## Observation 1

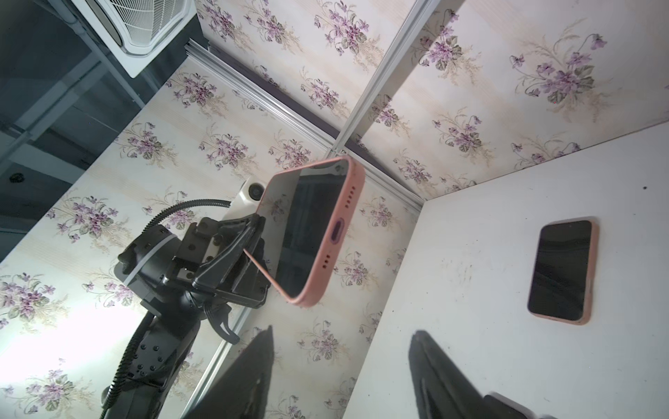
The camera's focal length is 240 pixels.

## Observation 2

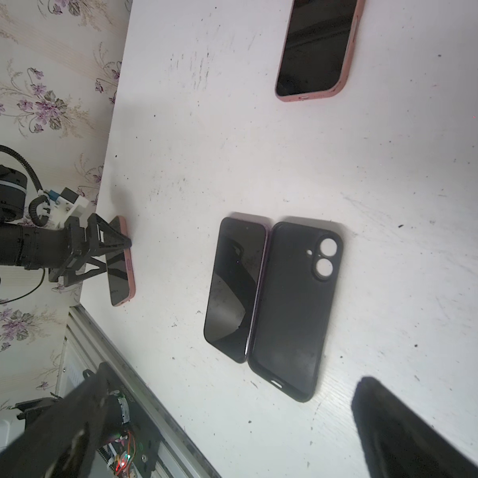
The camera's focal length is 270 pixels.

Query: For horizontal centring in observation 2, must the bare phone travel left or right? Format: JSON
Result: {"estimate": "left"}
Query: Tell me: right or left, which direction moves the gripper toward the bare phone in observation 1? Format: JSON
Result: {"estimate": "right"}
